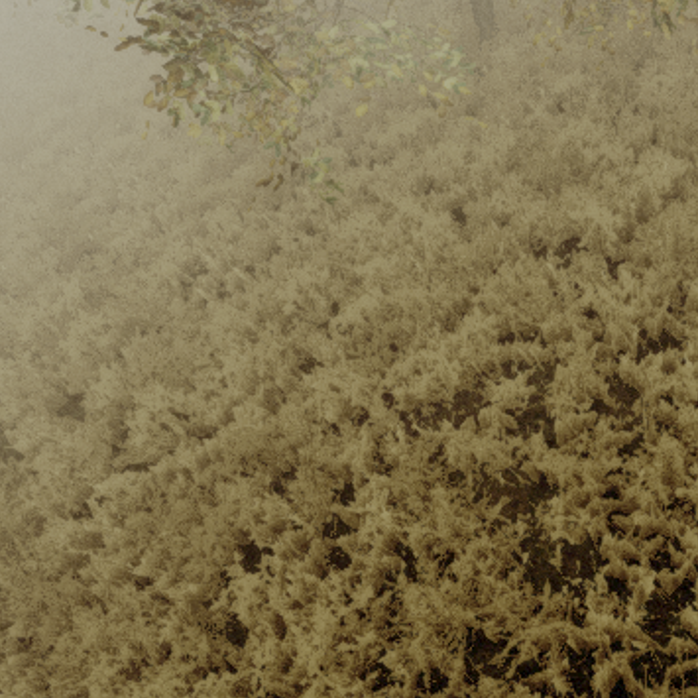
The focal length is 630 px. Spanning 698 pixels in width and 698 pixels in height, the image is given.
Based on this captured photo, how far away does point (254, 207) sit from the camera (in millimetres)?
8490

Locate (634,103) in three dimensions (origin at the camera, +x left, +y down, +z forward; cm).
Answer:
(-342, -296, 690)

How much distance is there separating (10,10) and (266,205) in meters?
16.6

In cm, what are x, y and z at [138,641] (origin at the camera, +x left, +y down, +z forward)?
(156, 223, 541)

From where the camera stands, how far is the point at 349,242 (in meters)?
7.19

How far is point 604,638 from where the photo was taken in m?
4.09

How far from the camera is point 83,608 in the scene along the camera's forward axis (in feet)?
18.2

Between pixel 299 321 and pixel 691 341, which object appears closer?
pixel 691 341

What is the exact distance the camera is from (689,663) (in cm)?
375

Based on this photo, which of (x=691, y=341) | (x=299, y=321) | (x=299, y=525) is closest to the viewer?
(x=691, y=341)

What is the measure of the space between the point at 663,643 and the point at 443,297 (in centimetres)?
341

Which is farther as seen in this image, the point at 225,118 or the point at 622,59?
the point at 225,118

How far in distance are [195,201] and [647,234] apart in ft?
20.7

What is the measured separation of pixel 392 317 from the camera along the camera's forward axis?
20.9ft

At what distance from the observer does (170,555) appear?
5991 millimetres

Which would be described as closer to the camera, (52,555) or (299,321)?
(52,555)

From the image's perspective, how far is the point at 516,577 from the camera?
445 cm

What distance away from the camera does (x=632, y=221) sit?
5678 millimetres

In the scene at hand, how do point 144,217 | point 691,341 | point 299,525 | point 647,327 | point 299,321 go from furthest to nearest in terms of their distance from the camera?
point 144,217, point 299,321, point 299,525, point 647,327, point 691,341

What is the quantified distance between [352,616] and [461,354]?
7.34 ft

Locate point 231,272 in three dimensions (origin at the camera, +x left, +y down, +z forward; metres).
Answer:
(1.33, -0.94, 7.65)

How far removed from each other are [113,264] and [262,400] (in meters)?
3.46

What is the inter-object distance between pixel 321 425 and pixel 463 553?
1790 millimetres
